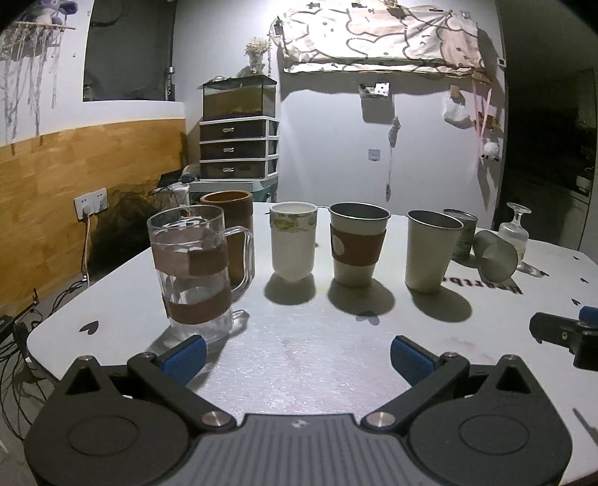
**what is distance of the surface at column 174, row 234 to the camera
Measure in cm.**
23.0 cm

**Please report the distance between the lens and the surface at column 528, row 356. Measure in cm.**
24.1 cm

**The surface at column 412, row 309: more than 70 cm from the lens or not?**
no

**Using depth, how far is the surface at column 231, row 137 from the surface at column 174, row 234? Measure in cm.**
105.1 cm

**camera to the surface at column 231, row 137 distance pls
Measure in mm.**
1100 mm

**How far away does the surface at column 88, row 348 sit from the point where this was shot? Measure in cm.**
24.8 cm

